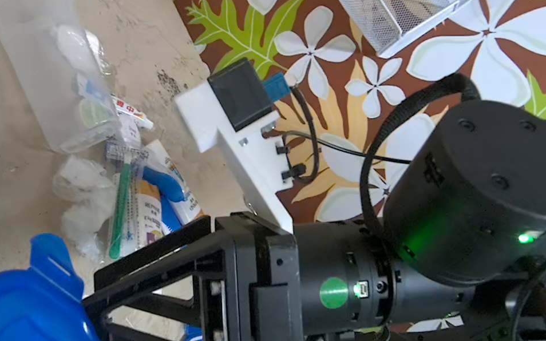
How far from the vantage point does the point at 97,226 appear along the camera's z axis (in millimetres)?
323

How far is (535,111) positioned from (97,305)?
0.688 meters

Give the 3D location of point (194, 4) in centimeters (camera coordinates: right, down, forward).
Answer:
(-16.8, -32.4, 78.6)

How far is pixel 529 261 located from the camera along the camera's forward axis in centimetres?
19.5

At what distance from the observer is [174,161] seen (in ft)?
1.692

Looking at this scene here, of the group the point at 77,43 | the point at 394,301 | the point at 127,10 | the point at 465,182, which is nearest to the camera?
the point at 465,182

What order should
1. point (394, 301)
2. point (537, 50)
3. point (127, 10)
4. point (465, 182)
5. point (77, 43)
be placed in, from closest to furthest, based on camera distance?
point (465, 182)
point (394, 301)
point (77, 43)
point (127, 10)
point (537, 50)

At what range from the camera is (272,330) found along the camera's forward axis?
16.8 centimetres

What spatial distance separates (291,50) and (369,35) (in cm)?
17.5

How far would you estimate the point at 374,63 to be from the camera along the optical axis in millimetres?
707

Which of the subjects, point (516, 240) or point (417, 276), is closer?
point (516, 240)

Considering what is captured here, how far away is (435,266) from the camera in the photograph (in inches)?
7.41

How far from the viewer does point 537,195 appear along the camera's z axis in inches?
6.32

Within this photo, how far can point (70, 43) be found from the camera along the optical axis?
32.3 cm

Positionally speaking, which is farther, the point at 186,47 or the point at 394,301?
the point at 186,47

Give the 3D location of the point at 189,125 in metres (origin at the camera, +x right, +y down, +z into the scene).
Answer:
(-0.043, -0.021, 0.188)

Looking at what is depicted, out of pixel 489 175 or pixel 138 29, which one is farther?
pixel 138 29

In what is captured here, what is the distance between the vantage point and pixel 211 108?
192 millimetres

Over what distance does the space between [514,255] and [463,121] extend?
0.176 feet

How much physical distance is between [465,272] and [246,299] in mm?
96

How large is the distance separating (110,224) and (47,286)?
206 mm

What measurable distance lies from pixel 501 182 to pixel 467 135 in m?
0.022

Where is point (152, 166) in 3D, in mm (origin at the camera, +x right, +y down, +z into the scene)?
(-141, -5, 428)
